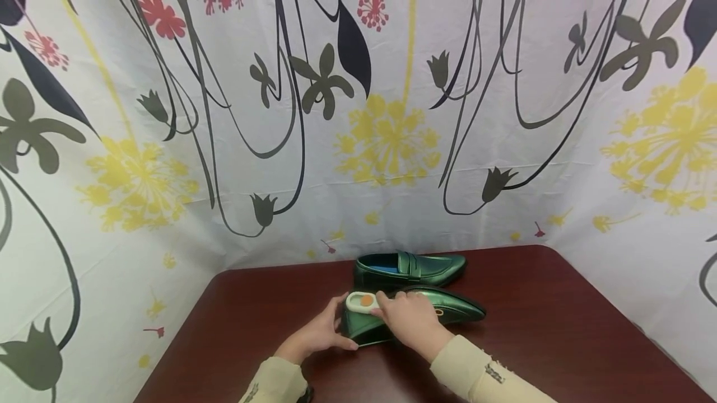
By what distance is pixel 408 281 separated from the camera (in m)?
0.640

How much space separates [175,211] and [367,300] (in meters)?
0.497

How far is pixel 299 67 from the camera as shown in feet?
1.710

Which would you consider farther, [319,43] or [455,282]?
[455,282]

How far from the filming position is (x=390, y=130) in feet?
1.927

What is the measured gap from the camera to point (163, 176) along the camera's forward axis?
0.610 meters

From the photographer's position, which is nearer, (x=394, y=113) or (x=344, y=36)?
(x=344, y=36)

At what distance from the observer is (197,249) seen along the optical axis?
71.5 cm

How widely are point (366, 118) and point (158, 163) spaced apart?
0.475 m

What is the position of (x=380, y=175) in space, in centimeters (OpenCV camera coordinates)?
(6.8, -6.8, 65.2)

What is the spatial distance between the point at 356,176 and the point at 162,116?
1.439 feet

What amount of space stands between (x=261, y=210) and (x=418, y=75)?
19.80 inches

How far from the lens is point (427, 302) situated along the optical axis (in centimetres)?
48.1

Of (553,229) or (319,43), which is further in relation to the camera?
(553,229)

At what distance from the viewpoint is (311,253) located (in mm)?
780

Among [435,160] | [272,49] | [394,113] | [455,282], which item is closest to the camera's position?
[272,49]

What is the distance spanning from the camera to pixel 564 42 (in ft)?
1.630

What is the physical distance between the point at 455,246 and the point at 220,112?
2.324 feet

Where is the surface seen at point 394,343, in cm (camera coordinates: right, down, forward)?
(8.7, 32.8, 55.2)

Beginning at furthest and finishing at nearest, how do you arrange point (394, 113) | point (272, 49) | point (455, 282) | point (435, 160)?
point (455, 282), point (435, 160), point (394, 113), point (272, 49)

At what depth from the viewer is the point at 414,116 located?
0.569m

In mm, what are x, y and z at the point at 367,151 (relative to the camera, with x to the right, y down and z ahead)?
(36, -126, 620)

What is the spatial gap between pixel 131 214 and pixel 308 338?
1.490ft
